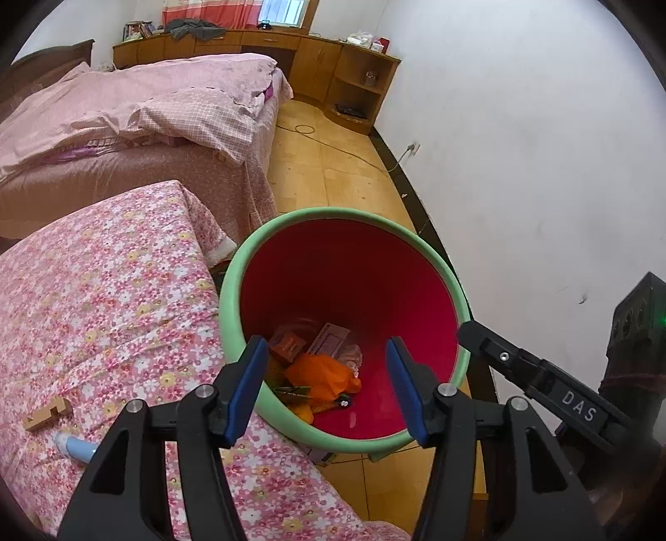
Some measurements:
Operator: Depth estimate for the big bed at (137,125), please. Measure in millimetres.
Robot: 429
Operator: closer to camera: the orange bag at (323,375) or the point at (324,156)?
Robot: orange bag at (323,375)
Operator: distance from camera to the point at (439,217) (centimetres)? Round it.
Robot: 116
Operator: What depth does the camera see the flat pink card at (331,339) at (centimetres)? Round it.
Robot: 42
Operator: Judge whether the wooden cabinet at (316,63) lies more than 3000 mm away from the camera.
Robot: no
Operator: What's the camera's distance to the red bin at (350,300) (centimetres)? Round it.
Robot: 39
